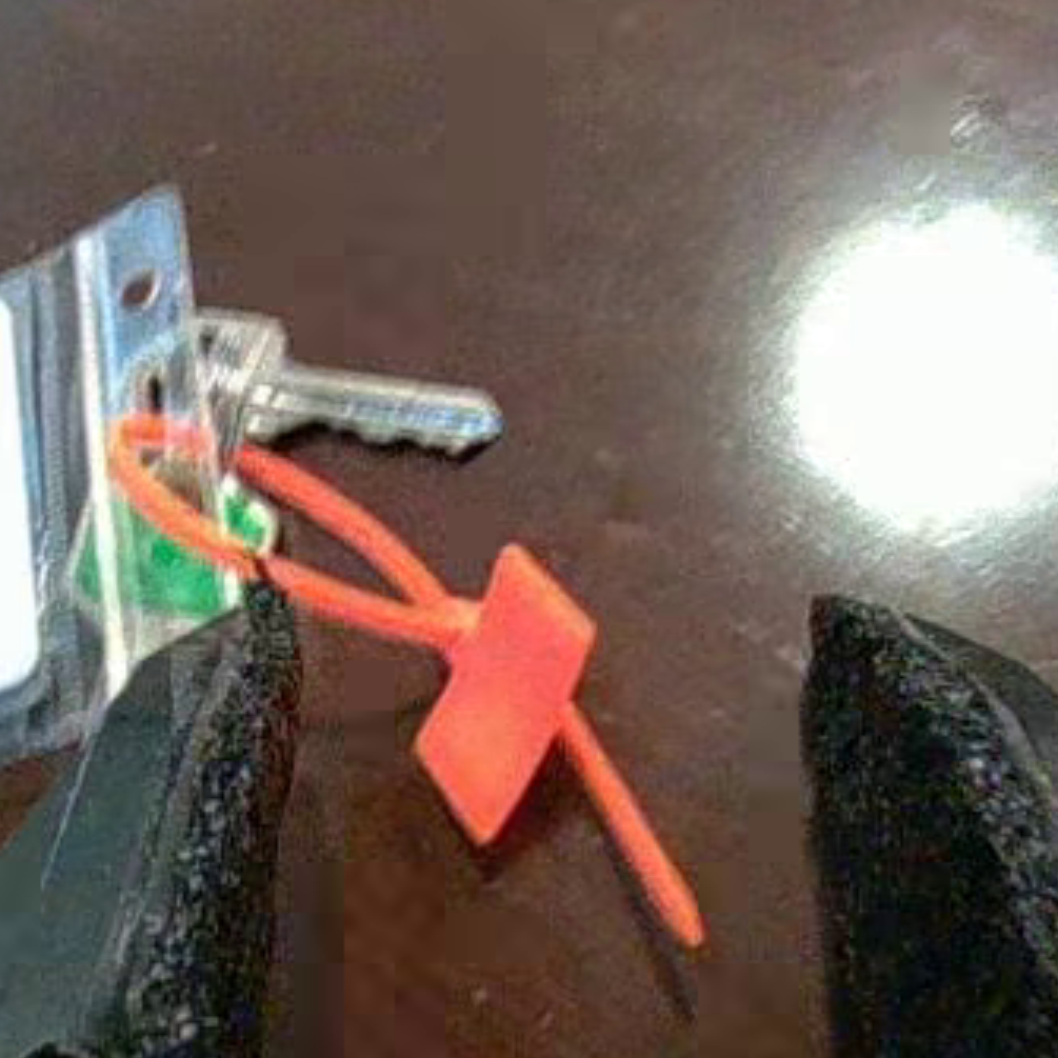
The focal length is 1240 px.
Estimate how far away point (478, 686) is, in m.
0.118
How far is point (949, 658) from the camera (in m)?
0.090
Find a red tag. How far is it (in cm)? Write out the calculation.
Location: (519, 664)
Opposite edges: (449, 802), (557, 584)
Size in pixels = √((557 - 449)² + (802 - 584)²) = 243 px
True size ≈ 2.3 cm
Distance = focal length × true size / size in pixels = 1240 × 2.3 / 243 = 11.7 cm
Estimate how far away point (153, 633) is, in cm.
13.3
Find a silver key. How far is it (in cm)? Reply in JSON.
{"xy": [266, 396], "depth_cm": 14.7}
